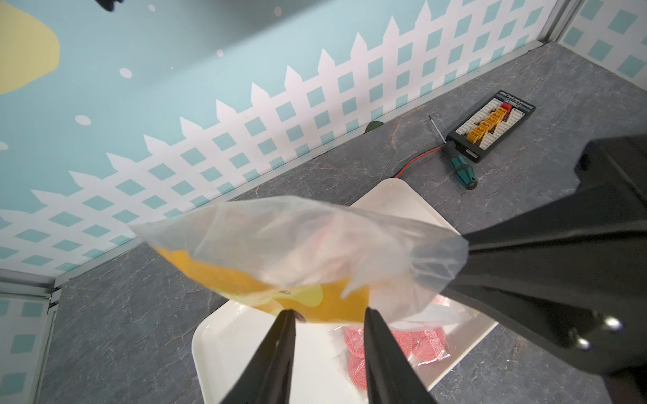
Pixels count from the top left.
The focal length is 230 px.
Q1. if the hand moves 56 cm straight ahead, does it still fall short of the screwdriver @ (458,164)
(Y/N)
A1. N

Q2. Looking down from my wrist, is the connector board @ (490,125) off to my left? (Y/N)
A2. N

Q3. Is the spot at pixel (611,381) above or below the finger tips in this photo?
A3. In the photo, the spot at pixel (611,381) is below the finger tips.

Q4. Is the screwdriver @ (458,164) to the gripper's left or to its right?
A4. Going by the photo, right.

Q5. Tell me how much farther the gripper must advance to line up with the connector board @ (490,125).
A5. 33 cm or so.

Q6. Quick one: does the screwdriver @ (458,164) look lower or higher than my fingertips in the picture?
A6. The screwdriver @ (458,164) is higher in the picture.

